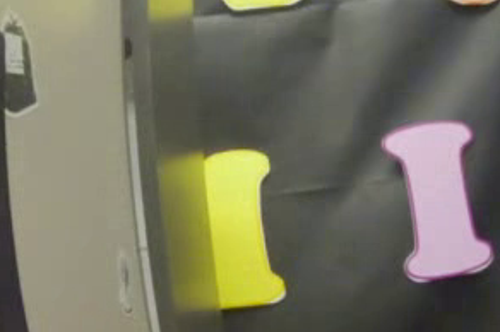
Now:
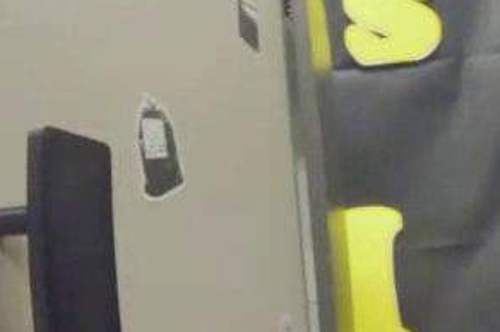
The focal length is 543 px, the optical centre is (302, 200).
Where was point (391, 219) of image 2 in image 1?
[257, 163]
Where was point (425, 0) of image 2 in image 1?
out of view
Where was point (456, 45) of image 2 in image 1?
out of view
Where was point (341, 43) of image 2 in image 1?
out of view
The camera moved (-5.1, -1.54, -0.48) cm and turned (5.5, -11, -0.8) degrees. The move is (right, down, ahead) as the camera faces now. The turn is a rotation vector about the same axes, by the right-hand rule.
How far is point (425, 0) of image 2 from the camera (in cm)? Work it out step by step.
In image 1: out of view, so can't triangulate
Depth ≈ 97.0 cm
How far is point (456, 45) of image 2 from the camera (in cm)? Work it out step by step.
In image 1: out of view, so can't triangulate
Depth ≈ 94.6 cm
